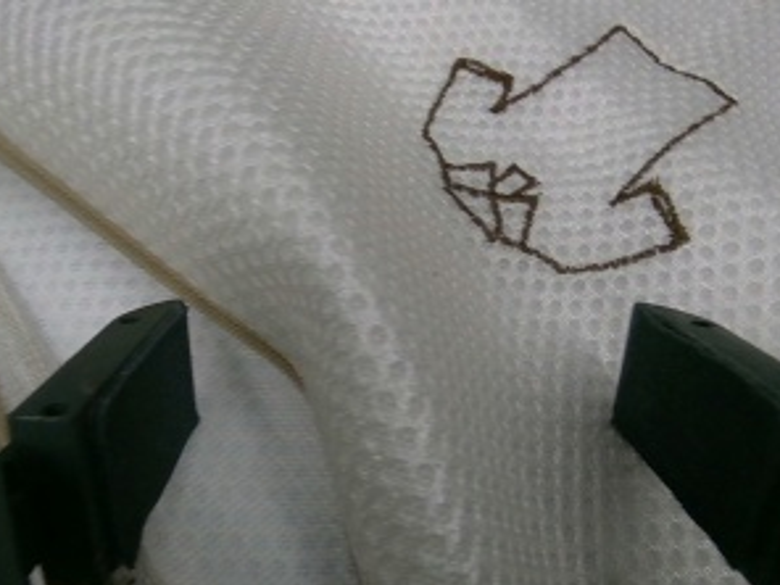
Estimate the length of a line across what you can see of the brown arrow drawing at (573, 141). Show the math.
Physical span ≈ 5.2 cm
Opposite edges: (445, 82), (661, 182)
Span in the image = √((661 - 445)² + (182 - 82)²) = 238 px
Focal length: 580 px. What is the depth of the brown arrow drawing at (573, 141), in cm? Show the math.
Distance from the camera = focal length · physical span / span in the image = 580 · 5.2 / 238 = 12.7 cm
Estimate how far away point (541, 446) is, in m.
0.088
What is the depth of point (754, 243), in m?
0.110
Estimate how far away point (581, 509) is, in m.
0.085
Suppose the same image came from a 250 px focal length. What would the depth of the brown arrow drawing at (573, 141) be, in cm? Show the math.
Distance from the camera = focal length · physical span / span in the image = 250 · 5.2 / 238 = 5.5 cm
